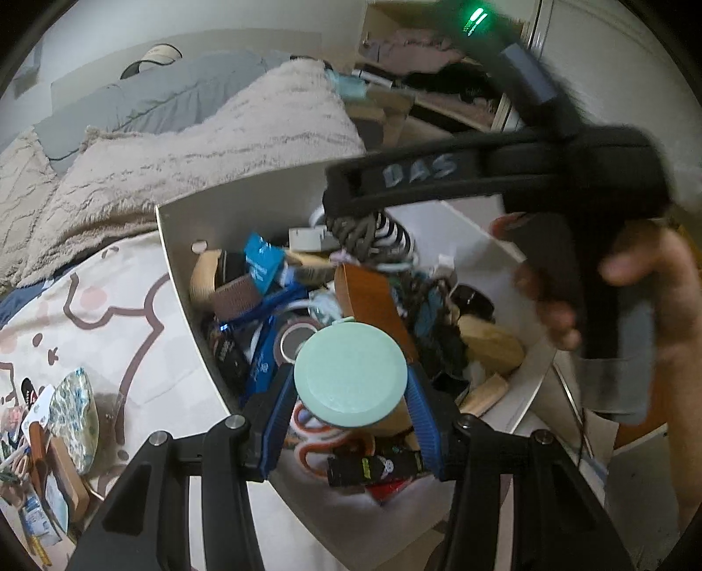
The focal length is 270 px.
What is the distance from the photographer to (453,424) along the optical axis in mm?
77

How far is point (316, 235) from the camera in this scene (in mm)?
263

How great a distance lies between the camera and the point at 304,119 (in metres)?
0.342

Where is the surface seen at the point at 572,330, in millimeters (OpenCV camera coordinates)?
(103, 13, 92)

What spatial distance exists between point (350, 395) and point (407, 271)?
0.160 m

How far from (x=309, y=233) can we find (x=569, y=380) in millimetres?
386

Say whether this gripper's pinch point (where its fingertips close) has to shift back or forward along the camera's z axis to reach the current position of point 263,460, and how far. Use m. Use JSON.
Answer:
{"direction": "back", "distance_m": 0.064}

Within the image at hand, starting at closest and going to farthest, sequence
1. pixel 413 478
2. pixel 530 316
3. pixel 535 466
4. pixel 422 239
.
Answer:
pixel 535 466 → pixel 413 478 → pixel 530 316 → pixel 422 239

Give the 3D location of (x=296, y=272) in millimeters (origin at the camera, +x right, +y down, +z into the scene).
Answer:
(-48, -27, 242)

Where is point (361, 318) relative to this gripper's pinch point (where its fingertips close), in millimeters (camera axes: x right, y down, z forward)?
(10, -23, 71)

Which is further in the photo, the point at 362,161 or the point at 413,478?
the point at 413,478

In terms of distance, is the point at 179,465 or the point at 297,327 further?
the point at 297,327

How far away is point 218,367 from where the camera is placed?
195 mm

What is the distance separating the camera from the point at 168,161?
0.310 metres

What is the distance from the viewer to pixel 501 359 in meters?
0.218

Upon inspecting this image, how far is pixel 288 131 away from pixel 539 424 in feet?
1.617

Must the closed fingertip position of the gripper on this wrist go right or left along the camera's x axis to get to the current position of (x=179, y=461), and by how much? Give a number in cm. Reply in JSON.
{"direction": "left", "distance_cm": 5.3}

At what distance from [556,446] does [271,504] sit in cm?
19.9

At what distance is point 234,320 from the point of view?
0.661 feet

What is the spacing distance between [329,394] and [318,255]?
0.631 feet

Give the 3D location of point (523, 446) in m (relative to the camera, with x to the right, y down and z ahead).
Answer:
(0.058, 0.047, 0.066)

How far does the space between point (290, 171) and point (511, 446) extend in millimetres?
302

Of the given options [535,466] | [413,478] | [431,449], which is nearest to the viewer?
[535,466]

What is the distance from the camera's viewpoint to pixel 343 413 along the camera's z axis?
10.2 centimetres

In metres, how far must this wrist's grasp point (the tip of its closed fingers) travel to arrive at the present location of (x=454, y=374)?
0.103

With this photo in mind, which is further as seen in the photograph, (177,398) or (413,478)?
(177,398)

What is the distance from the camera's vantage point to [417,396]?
3.88 inches
